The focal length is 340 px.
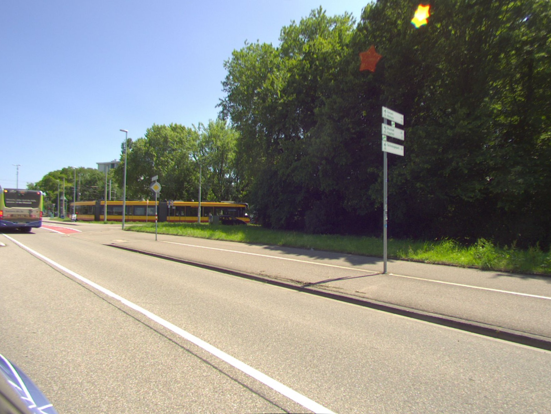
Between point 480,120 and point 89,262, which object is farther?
point 480,120

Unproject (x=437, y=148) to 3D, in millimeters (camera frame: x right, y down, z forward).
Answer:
(6593, -2288, 13665)

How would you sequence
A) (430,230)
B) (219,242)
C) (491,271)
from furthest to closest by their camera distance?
(430,230) > (219,242) > (491,271)

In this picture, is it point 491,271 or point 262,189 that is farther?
point 262,189

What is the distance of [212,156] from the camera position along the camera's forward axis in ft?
208

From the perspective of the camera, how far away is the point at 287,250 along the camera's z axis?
13085 millimetres

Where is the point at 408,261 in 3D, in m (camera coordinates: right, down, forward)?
(3.89, 1.56, 9.91)

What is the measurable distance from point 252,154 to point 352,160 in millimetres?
19061

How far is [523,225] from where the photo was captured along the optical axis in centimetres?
1461

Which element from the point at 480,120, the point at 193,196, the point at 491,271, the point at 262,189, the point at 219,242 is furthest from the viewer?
the point at 193,196

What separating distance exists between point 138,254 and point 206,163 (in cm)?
4956

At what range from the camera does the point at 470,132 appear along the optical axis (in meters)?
13.6

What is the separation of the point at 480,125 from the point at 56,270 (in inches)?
593

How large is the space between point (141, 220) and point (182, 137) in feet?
73.7

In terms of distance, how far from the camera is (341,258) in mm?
10859

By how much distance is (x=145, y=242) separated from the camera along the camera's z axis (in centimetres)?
1835

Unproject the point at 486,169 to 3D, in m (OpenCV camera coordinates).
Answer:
(8.75, -1.52, 13.86)

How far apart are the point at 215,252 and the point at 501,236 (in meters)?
12.4

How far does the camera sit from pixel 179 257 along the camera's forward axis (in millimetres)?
12214

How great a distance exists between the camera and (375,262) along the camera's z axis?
9965 millimetres

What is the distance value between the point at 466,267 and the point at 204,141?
2534 inches

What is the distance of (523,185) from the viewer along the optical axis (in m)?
11.6

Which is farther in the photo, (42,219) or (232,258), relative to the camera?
(42,219)
